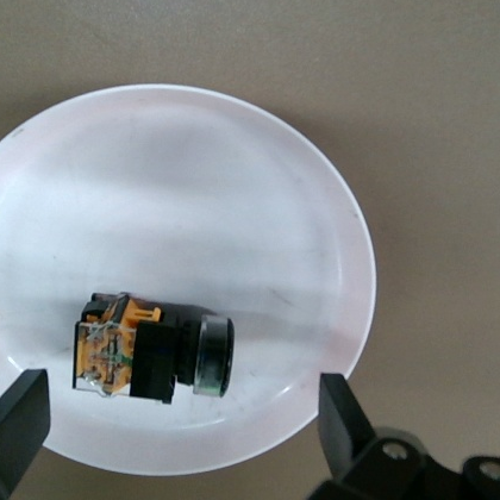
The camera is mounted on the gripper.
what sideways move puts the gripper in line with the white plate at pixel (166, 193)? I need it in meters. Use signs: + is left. +0.01
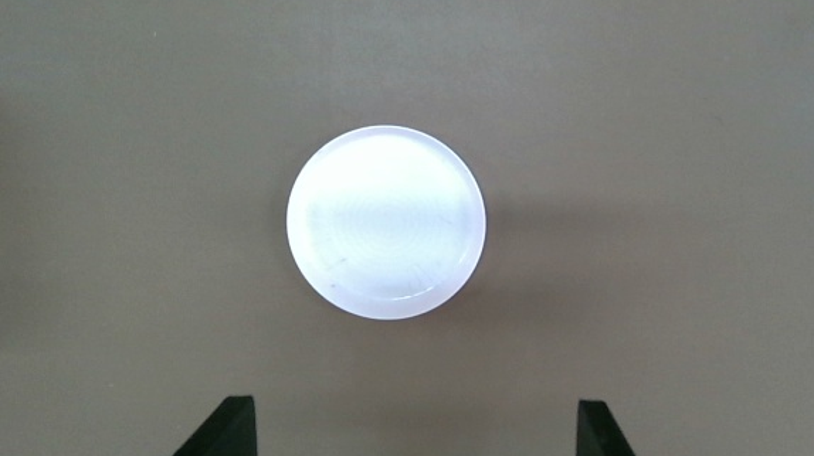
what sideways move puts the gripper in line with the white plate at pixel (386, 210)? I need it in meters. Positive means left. +0.05
